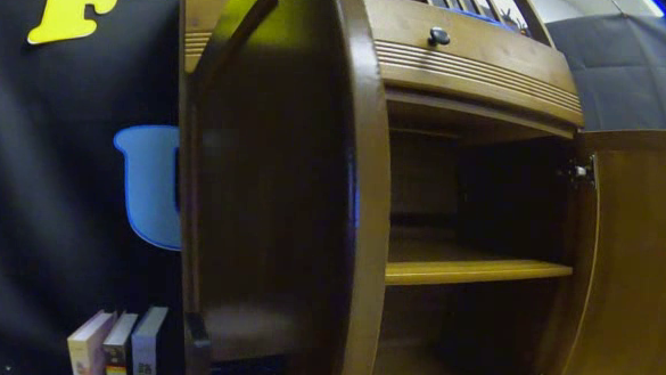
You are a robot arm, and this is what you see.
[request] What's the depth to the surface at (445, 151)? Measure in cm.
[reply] Approximately 84.9 centimetres.
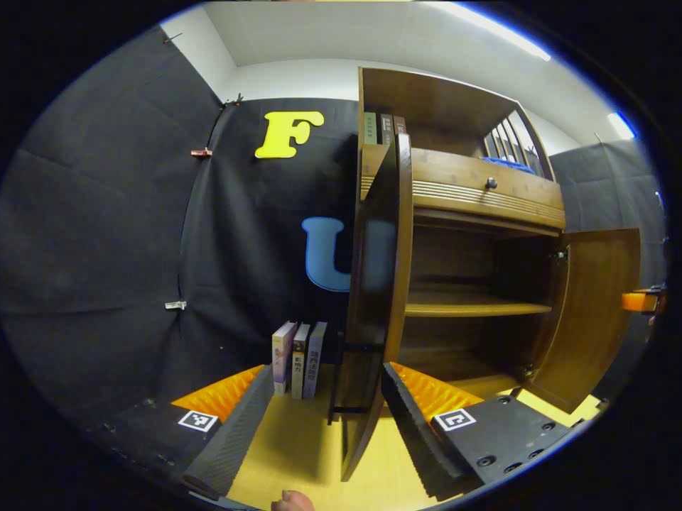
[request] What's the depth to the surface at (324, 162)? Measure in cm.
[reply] Approximately 89.5 centimetres.
